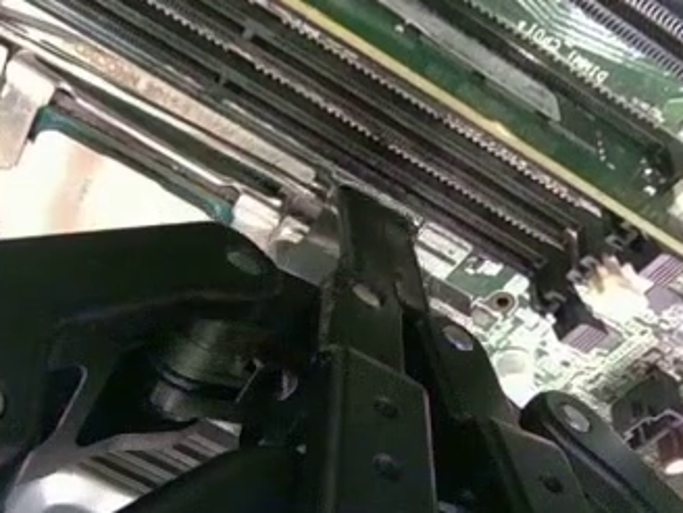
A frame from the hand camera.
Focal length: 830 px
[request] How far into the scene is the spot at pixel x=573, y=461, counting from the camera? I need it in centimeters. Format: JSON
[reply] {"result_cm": 11}
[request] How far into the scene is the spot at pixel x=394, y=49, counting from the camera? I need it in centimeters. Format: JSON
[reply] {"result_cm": 12}
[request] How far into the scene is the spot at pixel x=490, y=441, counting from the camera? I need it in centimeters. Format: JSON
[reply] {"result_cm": 10}
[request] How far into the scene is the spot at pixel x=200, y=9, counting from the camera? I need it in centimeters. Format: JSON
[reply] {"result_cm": 14}
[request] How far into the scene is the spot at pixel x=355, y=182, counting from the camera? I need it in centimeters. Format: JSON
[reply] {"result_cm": 16}
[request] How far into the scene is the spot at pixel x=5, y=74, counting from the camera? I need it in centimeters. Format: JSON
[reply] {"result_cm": 15}
